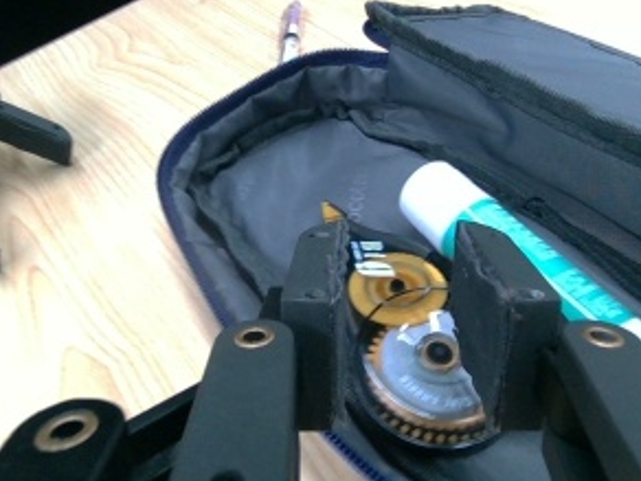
In this picture, how far from the camera is the thin pen at pixel x=288, y=23?
[A] 12.5 inches
[B] 7.2 inches
[C] 21.7 inches
[D] 4.1 inches
-> A
Say which is nearer to the lens: the spot at pixel x=495, y=269 or the spot at pixel x=429, y=387.
[A] the spot at pixel x=429, y=387
[B] the spot at pixel x=495, y=269
-> B
Depth estimate for the open dark pencil case at pixel x=580, y=91, please.
[A] 3.7 inches
[B] 2.3 inches
[C] 5.8 inches
-> C
For this image, is the spot at pixel x=312, y=117 less than 4 inches away from the camera?
[A] No
[B] Yes
-> A
How far does the spot at pixel x=86, y=229 lie from the point of view of this shot?
[A] 5.5 inches
[B] 9.7 inches
-> B
Which is further into the scene, the spot at pixel x=293, y=288 or the spot at pixel x=369, y=269?
[A] the spot at pixel x=293, y=288
[B] the spot at pixel x=369, y=269
-> B
how far is the spot at pixel x=293, y=288 from the spot at pixel x=312, y=117 in real life
[A] 6.9 inches
[B] 2.4 inches
[C] 4.0 inches
[D] 11.6 inches
-> A
From the thin pen at pixel x=288, y=23, how far is the open dark pencil case at pixel x=580, y=91?
[A] 8.7 inches
[B] 14.6 inches
[C] 24.7 inches
-> A
